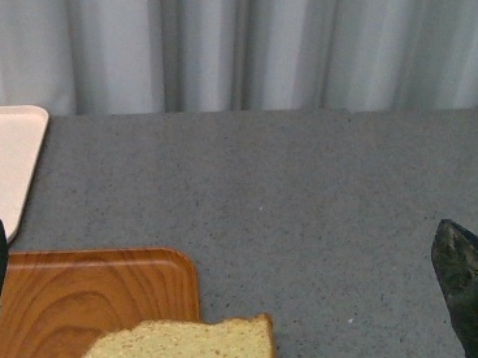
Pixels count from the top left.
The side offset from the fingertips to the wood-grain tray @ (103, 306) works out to 6.2 cm to the left.
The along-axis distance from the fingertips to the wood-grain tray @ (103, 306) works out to 21.9 cm.
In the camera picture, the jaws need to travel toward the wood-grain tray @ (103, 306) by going down.
